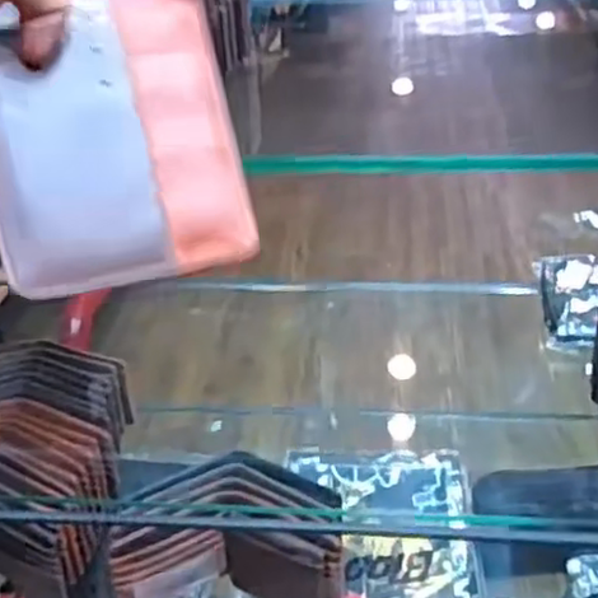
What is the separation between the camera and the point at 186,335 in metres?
2.332

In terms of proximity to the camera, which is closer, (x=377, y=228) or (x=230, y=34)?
(x=230, y=34)

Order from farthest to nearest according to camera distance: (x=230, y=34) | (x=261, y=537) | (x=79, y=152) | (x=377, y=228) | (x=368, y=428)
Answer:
(x=377, y=228) > (x=368, y=428) > (x=261, y=537) > (x=230, y=34) > (x=79, y=152)

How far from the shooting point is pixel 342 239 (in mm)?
2819

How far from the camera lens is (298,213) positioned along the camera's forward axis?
113.92 inches

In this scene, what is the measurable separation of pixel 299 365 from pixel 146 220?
2030mm

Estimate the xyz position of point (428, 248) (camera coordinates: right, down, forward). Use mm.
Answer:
(431, -168, 2746)

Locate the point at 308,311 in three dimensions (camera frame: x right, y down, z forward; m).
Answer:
(0.027, 0.035, 2.381)

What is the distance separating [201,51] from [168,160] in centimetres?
4.7

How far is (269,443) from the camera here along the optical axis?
48.87 inches

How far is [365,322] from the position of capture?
236.5cm

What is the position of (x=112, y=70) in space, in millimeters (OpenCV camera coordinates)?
(-68, -84, 300)

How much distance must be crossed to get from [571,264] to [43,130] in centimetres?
66.2

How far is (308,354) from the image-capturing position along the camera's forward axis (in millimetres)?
2342

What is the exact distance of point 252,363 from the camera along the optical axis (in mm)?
2315

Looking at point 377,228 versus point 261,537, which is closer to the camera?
point 261,537

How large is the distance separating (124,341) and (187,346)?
177 millimetres

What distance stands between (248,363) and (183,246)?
2.026m

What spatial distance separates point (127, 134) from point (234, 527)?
0.485 meters

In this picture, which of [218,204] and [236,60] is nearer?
[218,204]

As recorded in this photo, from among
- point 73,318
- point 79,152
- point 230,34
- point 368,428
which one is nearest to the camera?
point 79,152

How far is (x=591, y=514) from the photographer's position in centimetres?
90.8

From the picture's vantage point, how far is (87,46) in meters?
0.298
